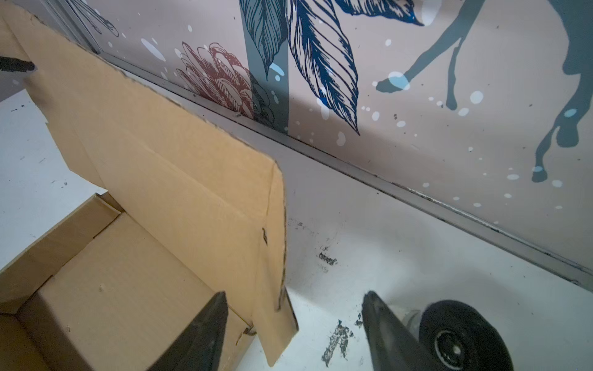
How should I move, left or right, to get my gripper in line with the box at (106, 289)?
left
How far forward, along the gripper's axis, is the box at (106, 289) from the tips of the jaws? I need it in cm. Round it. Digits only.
13
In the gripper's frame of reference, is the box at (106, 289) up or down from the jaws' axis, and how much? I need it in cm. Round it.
down 16
